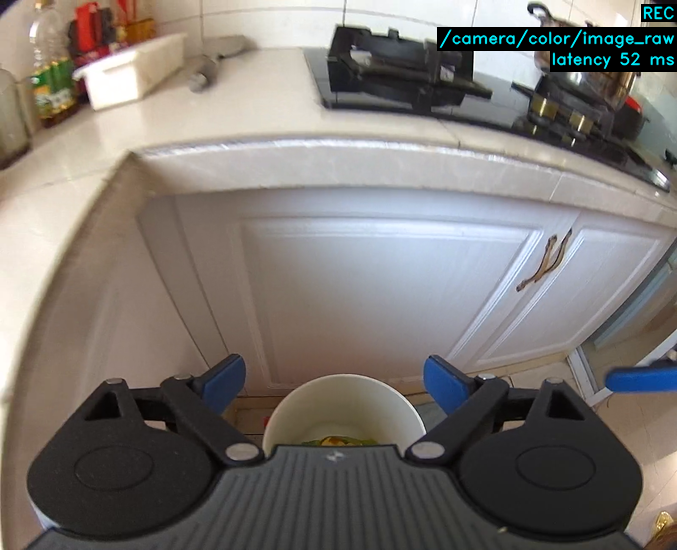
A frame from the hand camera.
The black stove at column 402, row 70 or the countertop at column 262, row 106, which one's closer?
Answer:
the countertop
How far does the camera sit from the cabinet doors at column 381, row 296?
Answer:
50.3 cm
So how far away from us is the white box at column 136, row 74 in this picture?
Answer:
28.0 cm
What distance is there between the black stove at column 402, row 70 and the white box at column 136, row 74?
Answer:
37.4 cm
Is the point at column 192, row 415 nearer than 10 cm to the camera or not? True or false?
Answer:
true
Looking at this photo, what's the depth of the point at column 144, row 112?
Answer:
27.7 cm
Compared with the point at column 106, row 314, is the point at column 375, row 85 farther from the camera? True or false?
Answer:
true
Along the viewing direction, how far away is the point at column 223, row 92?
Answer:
31.7 cm
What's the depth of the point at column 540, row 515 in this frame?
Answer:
3.5 cm
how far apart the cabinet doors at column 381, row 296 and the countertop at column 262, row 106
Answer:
33.5 cm
